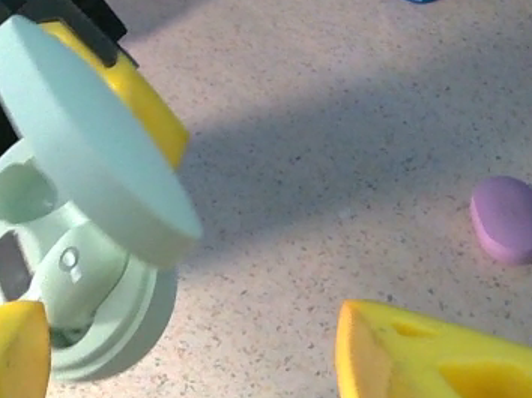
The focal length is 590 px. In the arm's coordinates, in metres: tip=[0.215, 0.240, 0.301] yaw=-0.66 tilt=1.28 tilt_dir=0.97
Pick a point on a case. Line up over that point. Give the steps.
Case: at (75, 325)
Spot straight below the gripper: below the image
Gap right in the image ≈ -0.025 m
Gap up in the image ≈ 0.009 m
Image right, in the arm's axes = (cos(yaw), sin(yaw)) = (cos(-0.66), sin(-0.66)) = (0.790, -0.613)
Image up, in the arm's axes = (-sin(yaw), cos(yaw)) = (0.613, 0.790)
Move = gap right · image right + gap up · image up = -0.025 · (0.790, -0.613) + 0.009 · (0.613, 0.790) = (-0.014, 0.022) m
Target = tip + move = (0.215, 0.240) + (-0.014, 0.022) = (0.201, 0.262) m
Length of the move = √((-0.014)² + 0.022²) = 0.026 m
Lined up already (within 0.02 m)? 0.026 ≥ 0.02, so no
